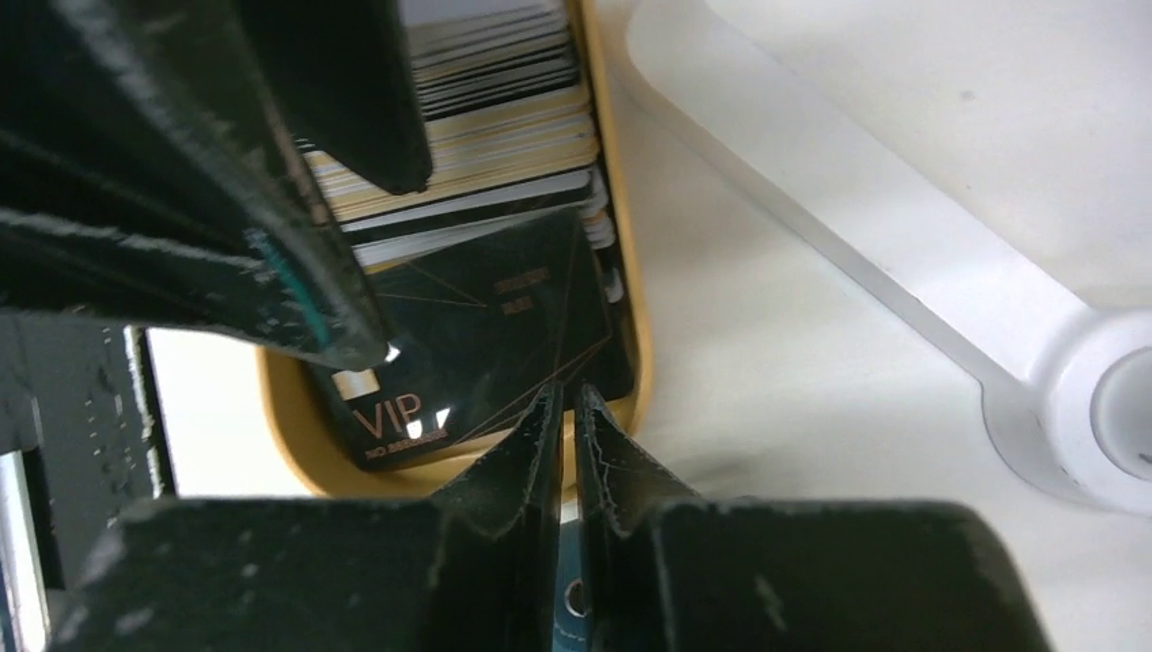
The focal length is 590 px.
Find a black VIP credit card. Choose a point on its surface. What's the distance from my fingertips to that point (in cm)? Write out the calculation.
Where the fingertips would meet: pixel (566, 394), depth ~ 15.0 cm
Black VIP credit card: pixel (493, 304), depth ~ 15.9 cm
Ahead = object depth - fingertip depth = 15.9 - 15.0 = 0.9 cm
Right of the fingertips ~ -2.0 cm
Down from the fingertips ~ -2.3 cm
Straight-line distance = sqrt(ahead**2 + right**2 + down**2) = sqrt(0.9**2 + (-2.0)**2 + (-2.3)**2) = 3.2 cm
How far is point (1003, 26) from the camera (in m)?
0.182
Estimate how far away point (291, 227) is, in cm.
7.7
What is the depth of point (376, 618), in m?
0.030
